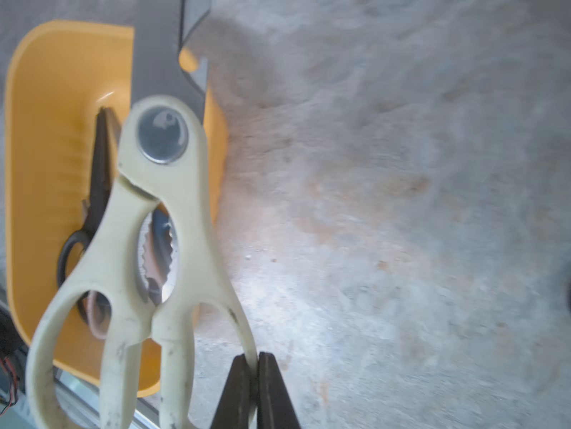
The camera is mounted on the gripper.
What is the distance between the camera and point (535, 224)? ~191 mm
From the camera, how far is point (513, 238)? ~193 mm
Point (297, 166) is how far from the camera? ~205 mm
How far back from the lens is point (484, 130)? ~189 mm
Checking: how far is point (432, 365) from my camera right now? ~209 mm
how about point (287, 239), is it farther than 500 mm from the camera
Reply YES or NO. NO
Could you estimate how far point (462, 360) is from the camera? ~206 mm
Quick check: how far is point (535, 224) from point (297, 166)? ~170 mm
